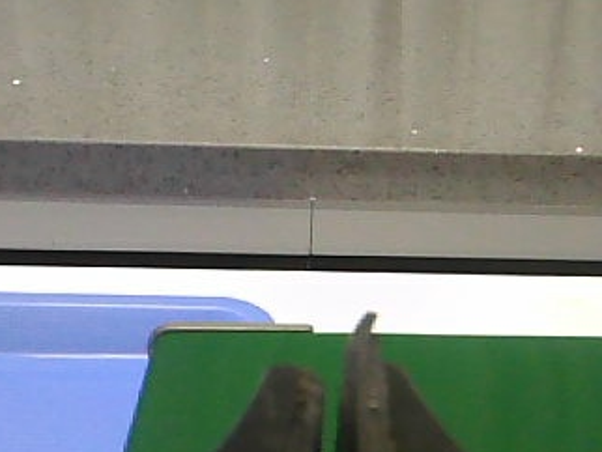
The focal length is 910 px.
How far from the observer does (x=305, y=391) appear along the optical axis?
107mm

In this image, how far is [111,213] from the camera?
63.8cm

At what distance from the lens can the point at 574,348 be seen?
1.456 feet

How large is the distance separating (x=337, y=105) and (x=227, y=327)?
0.895ft

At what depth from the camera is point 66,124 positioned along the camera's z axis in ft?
2.076

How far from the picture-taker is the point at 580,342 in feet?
1.466

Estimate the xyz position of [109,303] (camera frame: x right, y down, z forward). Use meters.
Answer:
(-0.113, 0.046, 0.546)

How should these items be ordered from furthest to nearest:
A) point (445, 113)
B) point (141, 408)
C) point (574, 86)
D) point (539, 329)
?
1. point (574, 86)
2. point (445, 113)
3. point (539, 329)
4. point (141, 408)

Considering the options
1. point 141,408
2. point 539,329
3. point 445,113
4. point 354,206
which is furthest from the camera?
point 445,113

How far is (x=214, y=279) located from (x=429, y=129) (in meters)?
0.183

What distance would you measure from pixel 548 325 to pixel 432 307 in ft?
0.249

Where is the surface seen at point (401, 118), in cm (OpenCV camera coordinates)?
(7.2, -7.8, 65.8)

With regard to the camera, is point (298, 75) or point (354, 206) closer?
point (354, 206)

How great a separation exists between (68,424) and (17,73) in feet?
1.123

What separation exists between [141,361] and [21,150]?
0.564 feet

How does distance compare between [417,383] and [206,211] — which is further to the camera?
[206,211]

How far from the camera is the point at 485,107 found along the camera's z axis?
2.235ft

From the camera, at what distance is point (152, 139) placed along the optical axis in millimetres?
612

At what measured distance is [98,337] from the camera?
54.5 cm

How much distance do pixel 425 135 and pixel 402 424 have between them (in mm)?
542

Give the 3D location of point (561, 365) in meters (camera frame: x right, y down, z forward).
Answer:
(0.124, 0.066, 0.432)

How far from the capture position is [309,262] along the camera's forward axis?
0.656 metres

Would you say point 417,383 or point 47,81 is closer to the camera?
point 417,383
